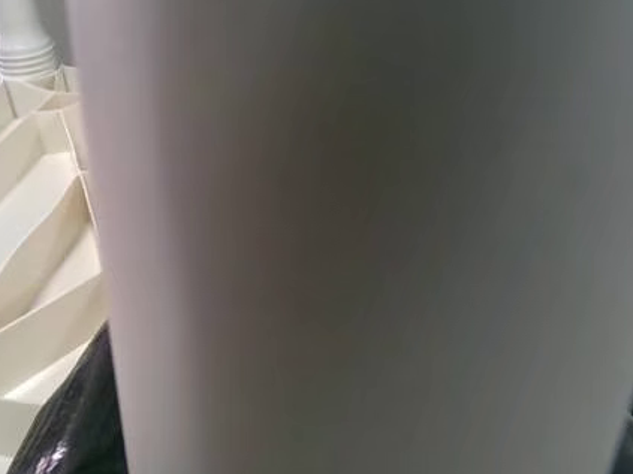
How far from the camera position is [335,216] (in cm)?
4.8

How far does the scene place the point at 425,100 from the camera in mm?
45

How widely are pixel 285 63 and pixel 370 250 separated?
1.6 centimetres

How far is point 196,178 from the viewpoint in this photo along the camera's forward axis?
48 millimetres

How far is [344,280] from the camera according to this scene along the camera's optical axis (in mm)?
50

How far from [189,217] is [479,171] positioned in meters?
0.02

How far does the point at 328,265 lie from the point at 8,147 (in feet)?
1.37

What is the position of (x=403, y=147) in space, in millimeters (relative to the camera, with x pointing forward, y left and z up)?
(46, -6, 7)

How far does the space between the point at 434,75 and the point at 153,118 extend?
22 millimetres

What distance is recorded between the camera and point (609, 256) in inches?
2.12

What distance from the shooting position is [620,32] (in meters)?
0.05

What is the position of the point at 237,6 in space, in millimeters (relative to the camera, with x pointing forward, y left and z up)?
(43, 6, 17)

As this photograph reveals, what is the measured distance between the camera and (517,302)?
0.05 metres

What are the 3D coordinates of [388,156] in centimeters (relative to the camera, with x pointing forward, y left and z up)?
(4.6, -0.5, 0.6)

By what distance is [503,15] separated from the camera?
44 millimetres

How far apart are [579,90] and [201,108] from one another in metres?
0.03

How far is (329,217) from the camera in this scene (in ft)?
0.16
